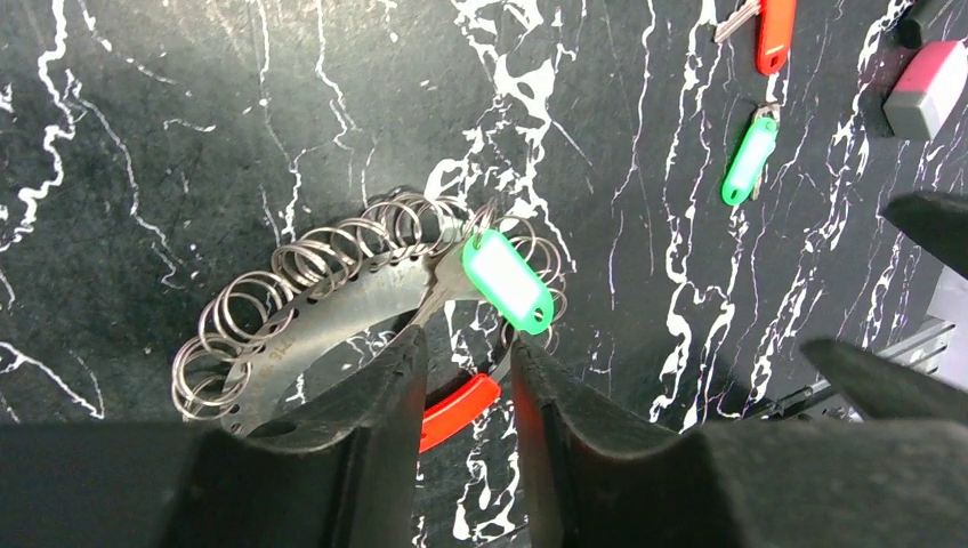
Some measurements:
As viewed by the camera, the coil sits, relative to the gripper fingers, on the left.
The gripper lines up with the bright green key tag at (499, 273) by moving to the right.
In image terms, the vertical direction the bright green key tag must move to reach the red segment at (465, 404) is down.
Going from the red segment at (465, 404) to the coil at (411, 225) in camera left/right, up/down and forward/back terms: 2 cm left, 8 cm up and 3 cm back.
